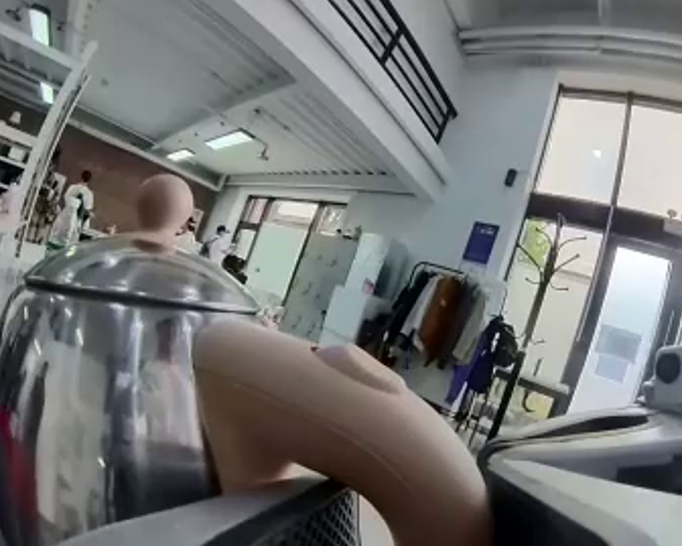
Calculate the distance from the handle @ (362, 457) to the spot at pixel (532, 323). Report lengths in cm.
165.2cm.

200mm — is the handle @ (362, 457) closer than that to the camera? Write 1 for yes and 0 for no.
1

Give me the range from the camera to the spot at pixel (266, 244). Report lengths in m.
5.554m.

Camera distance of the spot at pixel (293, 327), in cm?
379.4cm.

